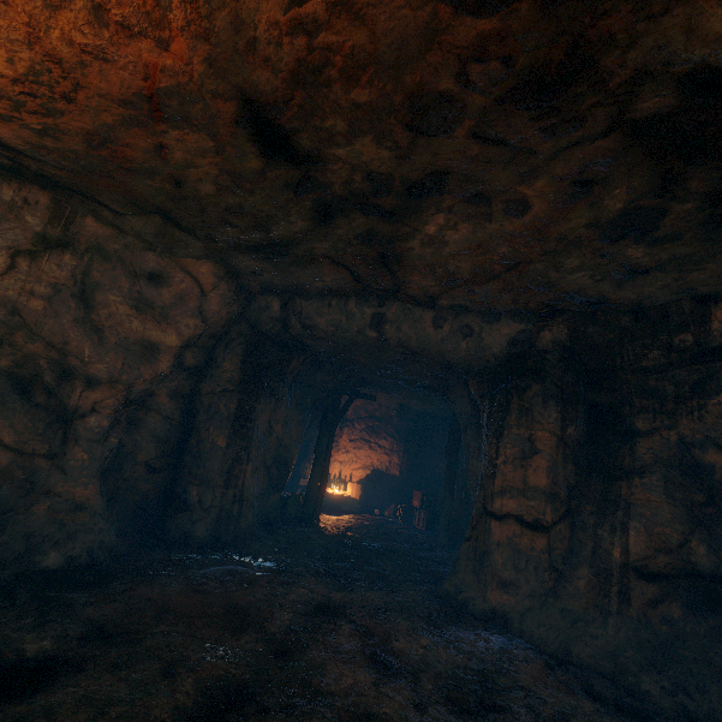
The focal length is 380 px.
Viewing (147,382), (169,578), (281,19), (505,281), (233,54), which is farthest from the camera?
(147,382)

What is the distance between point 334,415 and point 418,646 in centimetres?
787

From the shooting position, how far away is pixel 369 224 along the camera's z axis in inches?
205

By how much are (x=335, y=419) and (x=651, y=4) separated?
11.2 m

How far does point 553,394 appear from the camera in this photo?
6.53m

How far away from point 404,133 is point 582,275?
349 centimetres

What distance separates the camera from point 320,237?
18.5 ft

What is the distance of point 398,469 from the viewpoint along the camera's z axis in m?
16.1

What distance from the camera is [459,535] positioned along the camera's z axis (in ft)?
39.6

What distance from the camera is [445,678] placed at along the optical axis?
4.32m

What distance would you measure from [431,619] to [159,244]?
7065 mm

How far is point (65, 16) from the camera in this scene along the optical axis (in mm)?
2481

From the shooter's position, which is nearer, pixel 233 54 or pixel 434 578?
pixel 233 54

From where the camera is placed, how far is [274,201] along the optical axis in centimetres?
443

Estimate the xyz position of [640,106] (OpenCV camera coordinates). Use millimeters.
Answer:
(2064, -1880, 2868)

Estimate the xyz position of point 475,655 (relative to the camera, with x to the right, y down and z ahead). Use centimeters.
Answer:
(146, 378, 493)

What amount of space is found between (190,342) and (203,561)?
4076mm

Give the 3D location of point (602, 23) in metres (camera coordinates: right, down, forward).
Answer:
(1.42, -1.99, 2.29)

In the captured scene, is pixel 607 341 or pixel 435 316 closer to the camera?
pixel 607 341

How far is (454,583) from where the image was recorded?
22.4 ft

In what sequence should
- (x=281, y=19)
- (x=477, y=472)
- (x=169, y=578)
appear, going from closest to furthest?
(x=281, y=19)
(x=169, y=578)
(x=477, y=472)

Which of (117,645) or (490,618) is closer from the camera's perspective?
(117,645)

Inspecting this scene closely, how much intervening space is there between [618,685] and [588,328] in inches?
194
